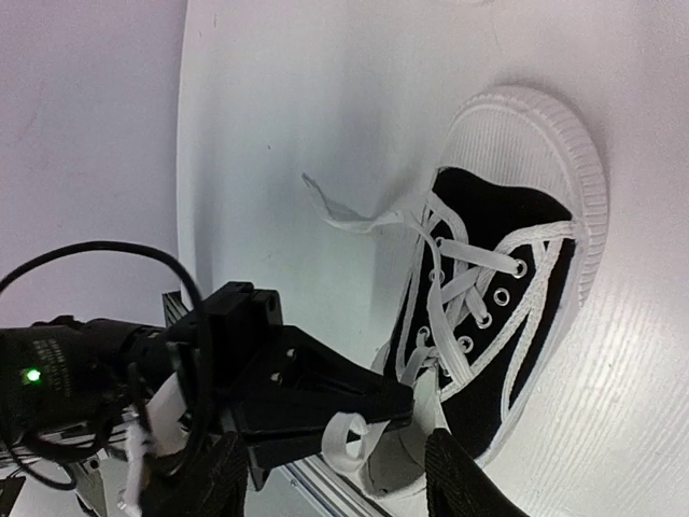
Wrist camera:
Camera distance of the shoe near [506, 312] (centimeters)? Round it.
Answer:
16 cm.
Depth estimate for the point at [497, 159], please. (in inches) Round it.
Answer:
The depth is 6 in.
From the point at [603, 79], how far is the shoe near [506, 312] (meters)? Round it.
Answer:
About 0.13 m.
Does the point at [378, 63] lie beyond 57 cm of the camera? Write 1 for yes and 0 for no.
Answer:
0
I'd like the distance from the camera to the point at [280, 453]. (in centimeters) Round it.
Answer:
Roughly 15 cm from the viewpoint.
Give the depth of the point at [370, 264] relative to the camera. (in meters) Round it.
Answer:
The camera is 0.29 m from the point at [370, 264].
